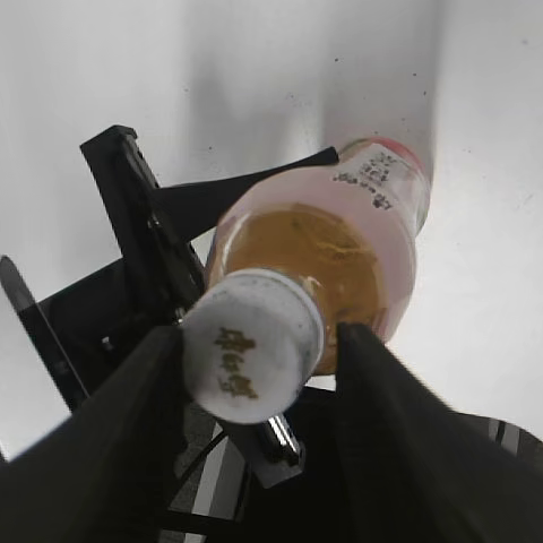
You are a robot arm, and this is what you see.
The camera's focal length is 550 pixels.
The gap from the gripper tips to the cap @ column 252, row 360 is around 1.7 centimeters.
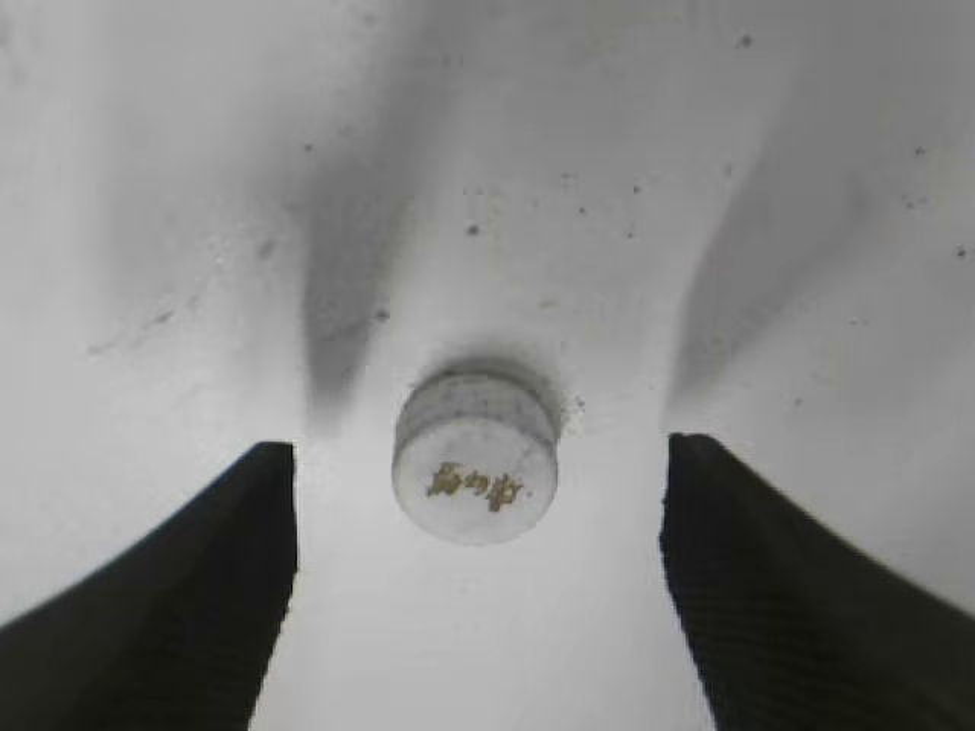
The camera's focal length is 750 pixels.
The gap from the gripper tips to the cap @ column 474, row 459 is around 0.6 centimeters.
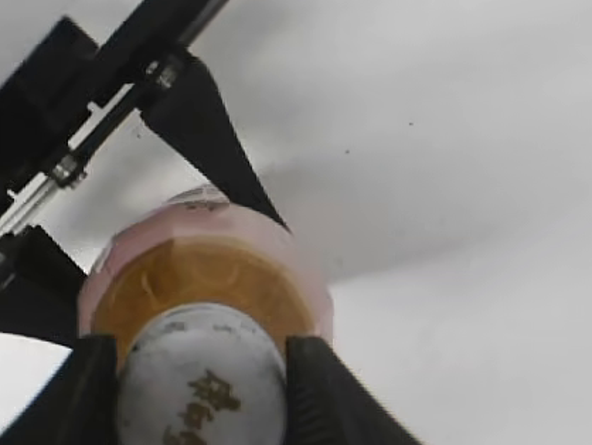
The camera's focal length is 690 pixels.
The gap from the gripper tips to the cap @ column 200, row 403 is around 2.2 centimeters.
